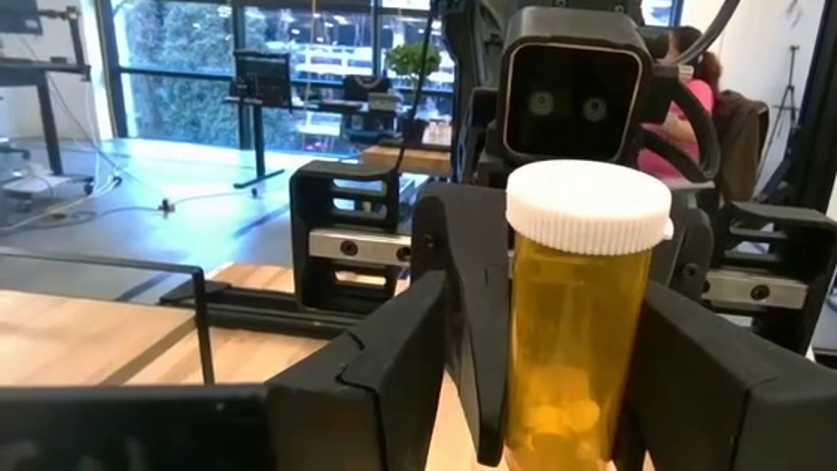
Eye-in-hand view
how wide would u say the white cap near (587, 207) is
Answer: 2.5 cm
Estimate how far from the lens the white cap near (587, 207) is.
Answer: It's roughly 7.3 cm from the lens.
